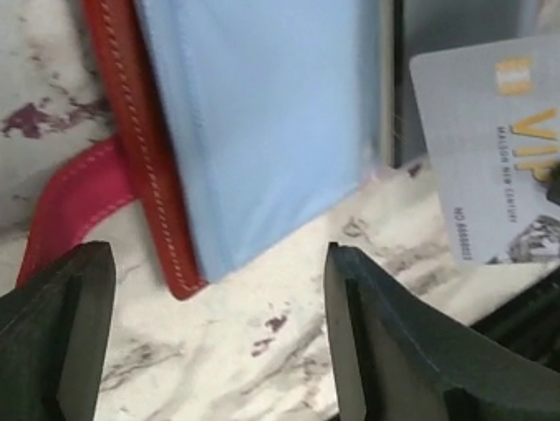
In this image, which is closer: the white VIP credit card at column 526, row 154 or pixel column 91, row 188? Answer: pixel column 91, row 188
From the viewpoint of this shot, is pixel column 159, row 353 under 5 inches away? Return a boolean. Answer: false
How distant is pixel column 52, row 247 from the white VIP credit card at column 526, row 154? Answer: about 5.3 inches
Which has the larger distance to the camera, pixel column 297, row 406 or pixel column 411, row 62? Answer: pixel column 297, row 406
